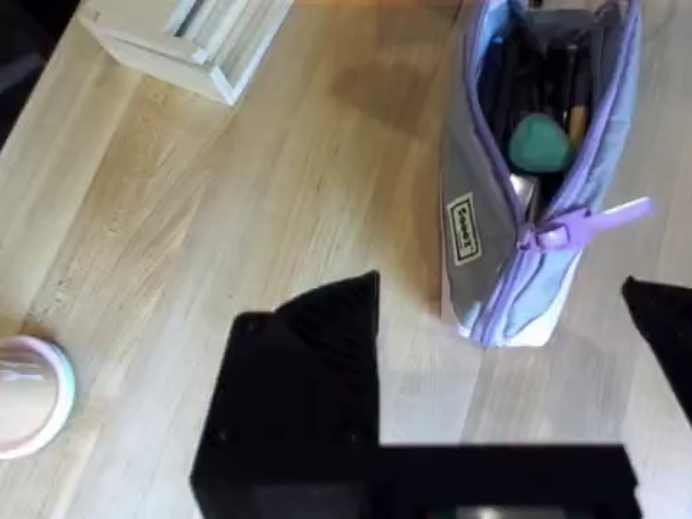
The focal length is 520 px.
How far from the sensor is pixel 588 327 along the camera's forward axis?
0.332m

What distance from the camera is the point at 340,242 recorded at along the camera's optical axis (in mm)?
378

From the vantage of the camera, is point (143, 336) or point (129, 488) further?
point (143, 336)

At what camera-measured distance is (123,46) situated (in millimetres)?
411

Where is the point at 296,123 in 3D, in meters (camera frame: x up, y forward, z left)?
(0.105, 0.411, 0.038)

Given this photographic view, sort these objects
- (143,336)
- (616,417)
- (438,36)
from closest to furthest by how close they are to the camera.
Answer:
(616,417)
(143,336)
(438,36)

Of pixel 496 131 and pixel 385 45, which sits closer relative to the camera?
pixel 496 131

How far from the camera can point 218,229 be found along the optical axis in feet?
1.303

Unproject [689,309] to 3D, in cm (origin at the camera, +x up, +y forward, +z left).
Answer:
(-1.4, 14.0, -9.6)

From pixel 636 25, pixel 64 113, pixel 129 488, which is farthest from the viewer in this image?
pixel 64 113

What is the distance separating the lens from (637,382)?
1.043 ft

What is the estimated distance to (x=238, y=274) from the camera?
38.4 cm

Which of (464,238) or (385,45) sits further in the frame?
(385,45)

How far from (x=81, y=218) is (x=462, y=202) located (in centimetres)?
29.2

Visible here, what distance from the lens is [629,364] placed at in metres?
0.322

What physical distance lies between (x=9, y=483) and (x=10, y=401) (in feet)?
0.253

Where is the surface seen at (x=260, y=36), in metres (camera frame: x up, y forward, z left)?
(0.178, 0.428, 0.068)

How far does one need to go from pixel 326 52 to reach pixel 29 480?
1.234 ft

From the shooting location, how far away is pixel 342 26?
1.407 ft

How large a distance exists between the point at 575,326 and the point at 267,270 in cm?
21.5

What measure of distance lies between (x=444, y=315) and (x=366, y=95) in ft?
0.593

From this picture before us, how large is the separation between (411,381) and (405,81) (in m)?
0.227

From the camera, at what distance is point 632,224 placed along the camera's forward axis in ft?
1.132
